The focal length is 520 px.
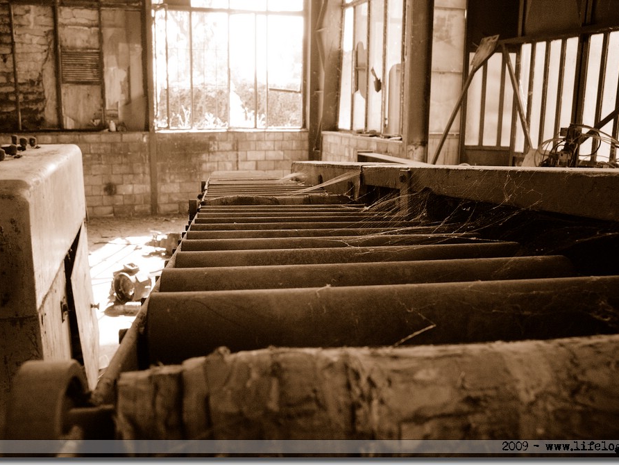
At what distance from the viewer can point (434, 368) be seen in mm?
860

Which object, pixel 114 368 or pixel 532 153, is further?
pixel 532 153

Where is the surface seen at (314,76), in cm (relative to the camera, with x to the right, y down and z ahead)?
(11, -330, 1092)

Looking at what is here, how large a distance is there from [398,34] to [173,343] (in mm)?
7865

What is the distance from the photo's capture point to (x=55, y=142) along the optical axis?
959 centimetres

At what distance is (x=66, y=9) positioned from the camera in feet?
30.8

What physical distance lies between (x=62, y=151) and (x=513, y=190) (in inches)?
120

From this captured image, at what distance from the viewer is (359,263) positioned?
5.36 feet

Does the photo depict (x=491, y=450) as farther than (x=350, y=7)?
No

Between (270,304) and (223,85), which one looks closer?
(270,304)

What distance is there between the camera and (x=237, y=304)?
1.27 m

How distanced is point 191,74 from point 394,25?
13.9ft

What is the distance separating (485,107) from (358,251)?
6.22 meters

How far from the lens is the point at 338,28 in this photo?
34.1 feet

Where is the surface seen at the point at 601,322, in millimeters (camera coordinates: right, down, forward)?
(725, 222, 1289)

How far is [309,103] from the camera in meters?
11.0

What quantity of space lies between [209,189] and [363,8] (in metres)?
6.01

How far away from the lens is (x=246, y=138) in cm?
1069

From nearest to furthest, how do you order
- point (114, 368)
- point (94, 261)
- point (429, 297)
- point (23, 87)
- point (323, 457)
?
point (323, 457)
point (114, 368)
point (429, 297)
point (94, 261)
point (23, 87)

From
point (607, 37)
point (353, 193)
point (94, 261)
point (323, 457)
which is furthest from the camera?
point (94, 261)

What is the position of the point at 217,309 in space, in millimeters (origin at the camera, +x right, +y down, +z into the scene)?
(-223, 187, 1249)

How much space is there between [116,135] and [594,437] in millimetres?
10177

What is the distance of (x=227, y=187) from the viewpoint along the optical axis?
5.16 m
